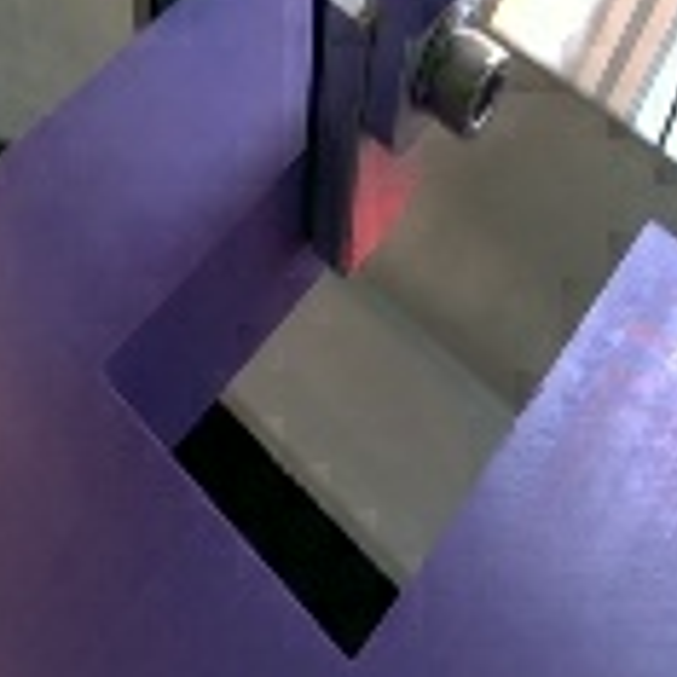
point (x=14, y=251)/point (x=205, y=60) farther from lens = point (x=205, y=60)
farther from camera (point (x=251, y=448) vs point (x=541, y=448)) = point (x=251, y=448)
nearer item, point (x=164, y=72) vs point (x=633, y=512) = point (x=633, y=512)
